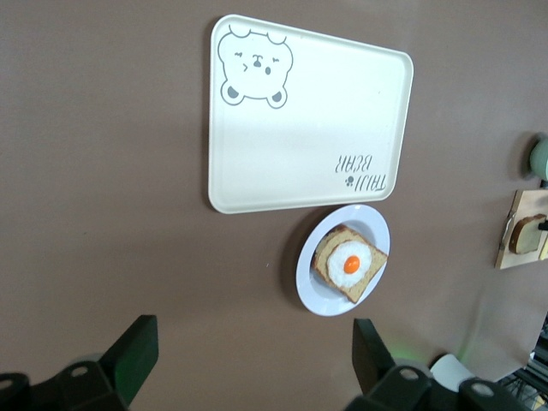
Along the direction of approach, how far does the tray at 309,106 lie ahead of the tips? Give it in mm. In the pointing direction, the distance still to close between the jaws and the tray at 309,106 is 373 millimeters.
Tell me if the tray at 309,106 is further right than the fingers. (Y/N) Y
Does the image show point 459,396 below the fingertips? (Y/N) Y.
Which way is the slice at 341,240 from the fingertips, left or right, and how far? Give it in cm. The left/right gap between the gripper fingers and the slice at 341,240 measures 12.4 centimeters to the right.
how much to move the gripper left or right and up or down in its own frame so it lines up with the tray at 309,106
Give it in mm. Aligning the claw with the tray at 309,106 in the gripper's frame takes 61 millimeters to the right and 191 millimeters up.
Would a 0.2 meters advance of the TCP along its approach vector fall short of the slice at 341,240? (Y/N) Y
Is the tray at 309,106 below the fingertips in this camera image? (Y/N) N.
